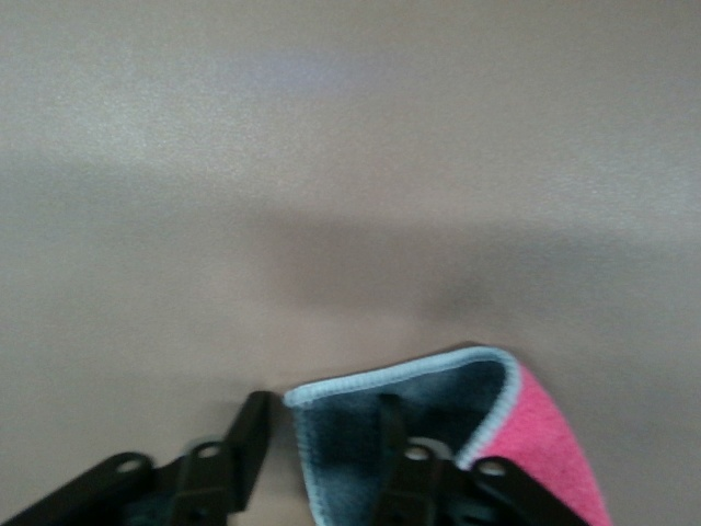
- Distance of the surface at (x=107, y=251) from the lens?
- Maybe 14.5cm.
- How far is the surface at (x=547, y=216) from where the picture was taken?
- Approximately 14.3cm.
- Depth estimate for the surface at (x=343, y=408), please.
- That's 14.5cm.
